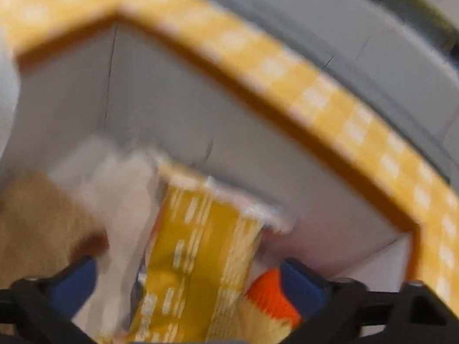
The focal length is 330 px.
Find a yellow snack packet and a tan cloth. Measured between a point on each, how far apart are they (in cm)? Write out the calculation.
Yellow snack packet: pixel (203, 244), depth ≈ 16.0 cm
Tan cloth: pixel (28, 231), depth ≈ 15.3 cm
Offset across the image ≈ 9.0 cm
Depth offset = 16.0 − 15.3 = 0.7 cm
Distance = √(offset across the image² + depth offset²) = √(9.0² + 0.7²) = 9.0 cm
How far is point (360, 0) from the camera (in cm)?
110.4
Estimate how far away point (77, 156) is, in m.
0.22
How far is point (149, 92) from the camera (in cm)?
17.9
